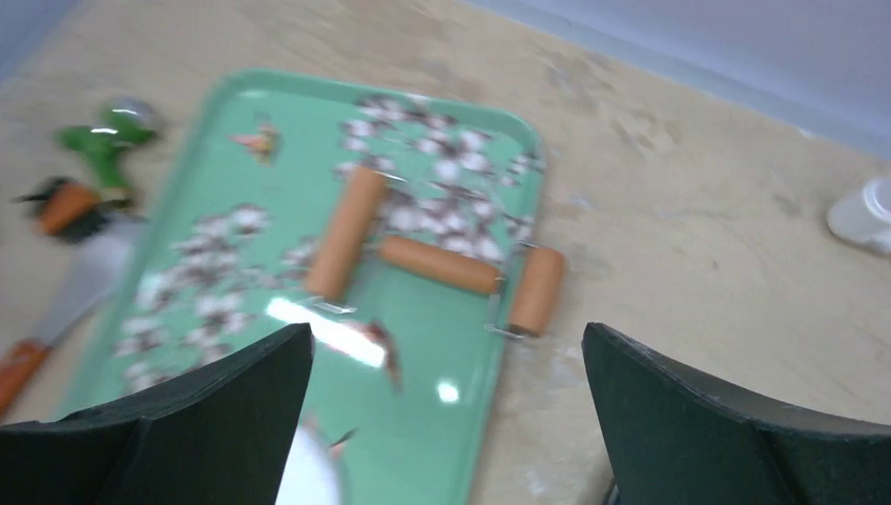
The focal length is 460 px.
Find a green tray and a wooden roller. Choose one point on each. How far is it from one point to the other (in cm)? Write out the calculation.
Green tray: pixel (211, 294), depth ≈ 36.4 cm
Wooden roller: pixel (338, 253), depth ≈ 33.6 cm
Gap across the image ≈ 11.5 cm
Depth gap = 36.4 − 33.6 = 2.8 cm
Straight-line distance = √(gap across the image² + depth gap²) = √(11.5² + 2.8²) = 11.8 cm
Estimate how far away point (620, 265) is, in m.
0.344
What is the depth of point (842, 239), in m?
0.334
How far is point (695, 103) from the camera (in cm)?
37.6
